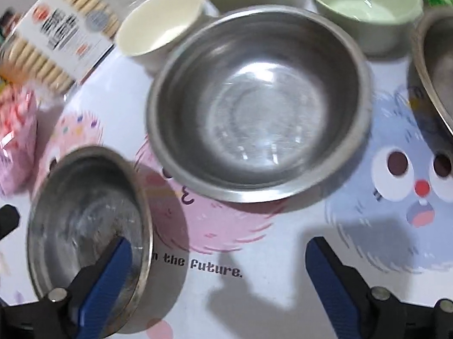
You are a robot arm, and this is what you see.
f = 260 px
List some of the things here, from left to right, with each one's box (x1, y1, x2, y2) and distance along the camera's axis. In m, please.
- stainless steel bowl: [27, 146, 152, 336]; 0.265 m
- stainless steel bowl: [147, 6, 372, 203]; 0.236 m

